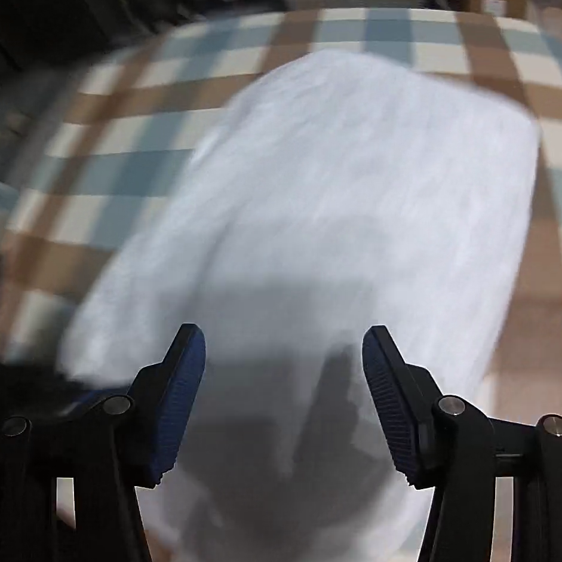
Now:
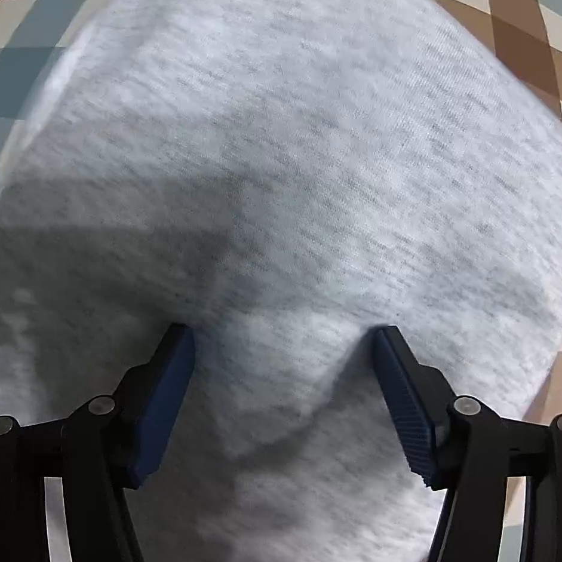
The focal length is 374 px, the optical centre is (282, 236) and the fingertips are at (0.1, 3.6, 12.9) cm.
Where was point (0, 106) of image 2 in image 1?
[131, 189]
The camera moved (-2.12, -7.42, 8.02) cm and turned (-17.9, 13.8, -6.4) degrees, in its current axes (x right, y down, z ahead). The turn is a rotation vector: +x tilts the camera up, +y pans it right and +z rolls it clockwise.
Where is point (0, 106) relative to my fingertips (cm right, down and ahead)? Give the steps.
Same point in image 1: (131, 189)
Lens distortion: too large to triangulate
Depth ~ 18.2 cm
Right of the camera ~ -18.6 cm
Down from the camera ~ -8.6 cm
Offset = (right, down, depth) - fingertips = (-18.6, -8.6, 18.2) - (0.1, 3.6, 12.9) = (-18.7, -12.2, 5.3) cm
Between the fingers? no
